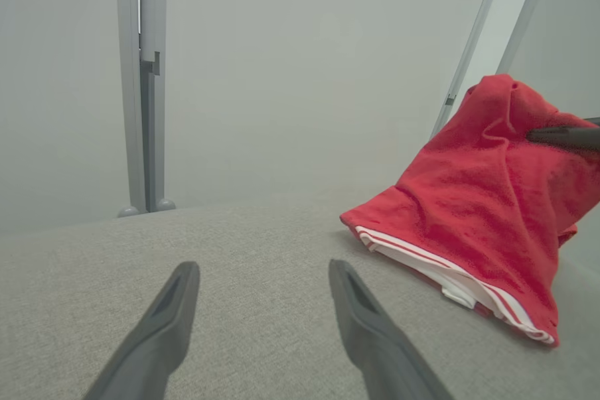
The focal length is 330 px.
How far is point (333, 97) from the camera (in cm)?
77.5
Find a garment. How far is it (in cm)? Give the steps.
Pixel: (486, 201)
Edges: (442, 291), (552, 105)
Size in the image = sqrt((552 - 442)^2 + (291 - 105)^2) = 216 px
Physical size: about 19.5 cm
Distance from the camera = focal length * physical size / size in the image = 330 * 19.5 / 216 = 29.8 cm
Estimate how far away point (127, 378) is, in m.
0.064
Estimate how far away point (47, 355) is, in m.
0.173
